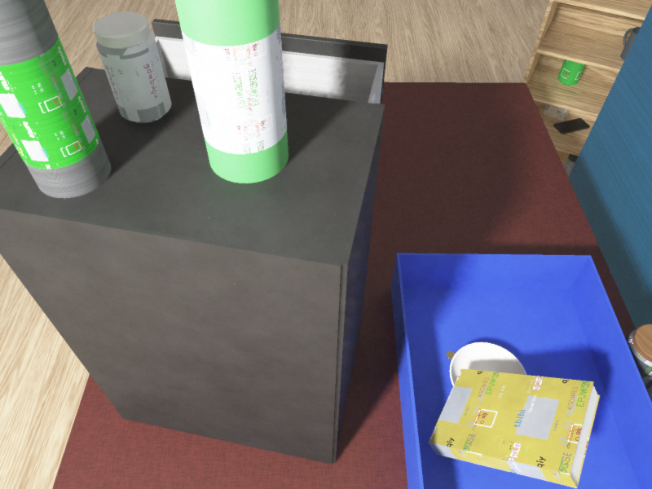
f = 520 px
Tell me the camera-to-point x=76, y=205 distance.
Approximately 20.8 inches
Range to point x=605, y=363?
Approximately 39.2 inches
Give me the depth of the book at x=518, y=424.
Approximately 32.0 inches
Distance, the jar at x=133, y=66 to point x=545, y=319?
Approximately 36.9 inches
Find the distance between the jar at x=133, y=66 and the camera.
Approximately 22.0 inches
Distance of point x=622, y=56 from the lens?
Approximately 77.9 inches
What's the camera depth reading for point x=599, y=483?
Approximately 35.0 inches
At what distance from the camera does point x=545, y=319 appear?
Approximately 43.5 inches
